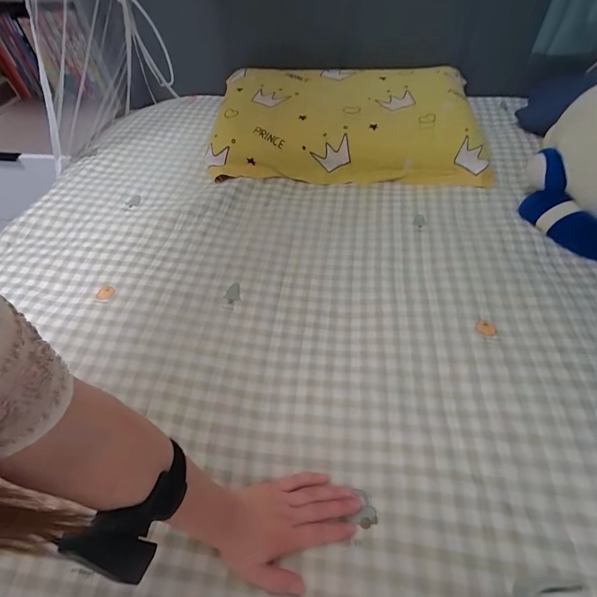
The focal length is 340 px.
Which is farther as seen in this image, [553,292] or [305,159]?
[305,159]

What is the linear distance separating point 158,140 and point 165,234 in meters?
0.375

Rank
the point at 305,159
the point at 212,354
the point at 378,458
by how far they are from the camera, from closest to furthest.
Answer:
1. the point at 378,458
2. the point at 212,354
3. the point at 305,159

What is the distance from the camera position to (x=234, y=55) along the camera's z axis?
90.3cm

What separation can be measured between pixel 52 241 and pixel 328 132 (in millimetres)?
610

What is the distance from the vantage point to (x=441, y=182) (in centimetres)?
74.9

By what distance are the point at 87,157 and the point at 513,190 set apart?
0.970 metres

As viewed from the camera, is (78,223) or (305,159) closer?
(78,223)

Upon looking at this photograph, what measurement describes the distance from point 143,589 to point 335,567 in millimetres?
197

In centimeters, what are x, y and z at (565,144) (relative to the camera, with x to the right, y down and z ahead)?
(48.0, -27.7, 61.1)

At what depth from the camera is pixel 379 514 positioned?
382 millimetres

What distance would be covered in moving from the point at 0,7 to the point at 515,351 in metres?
1.486

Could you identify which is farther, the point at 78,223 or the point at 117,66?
the point at 117,66

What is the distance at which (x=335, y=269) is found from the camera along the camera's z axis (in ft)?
2.040

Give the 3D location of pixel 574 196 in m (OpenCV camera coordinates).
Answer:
(0.472, -0.175, 0.580)

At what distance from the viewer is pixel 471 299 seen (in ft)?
1.782

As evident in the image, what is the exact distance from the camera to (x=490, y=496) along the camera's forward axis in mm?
372

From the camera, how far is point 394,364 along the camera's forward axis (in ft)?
1.607

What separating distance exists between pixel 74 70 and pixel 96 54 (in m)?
0.118

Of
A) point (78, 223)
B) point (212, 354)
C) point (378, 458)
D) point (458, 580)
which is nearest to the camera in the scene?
point (458, 580)

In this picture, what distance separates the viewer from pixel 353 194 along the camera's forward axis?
758 millimetres

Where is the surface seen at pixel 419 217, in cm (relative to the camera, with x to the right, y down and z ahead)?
(24.3, -16.3, 68.2)

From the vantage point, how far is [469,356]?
0.479 m
